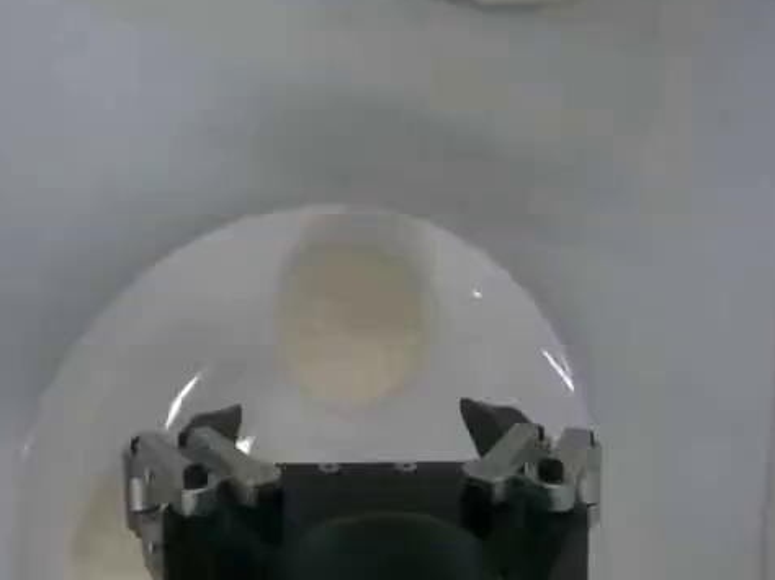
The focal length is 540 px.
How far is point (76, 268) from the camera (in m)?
0.260
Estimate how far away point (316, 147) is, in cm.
29.6
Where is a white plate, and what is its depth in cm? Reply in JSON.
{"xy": [174, 356], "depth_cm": 26.1}
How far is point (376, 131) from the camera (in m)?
0.306
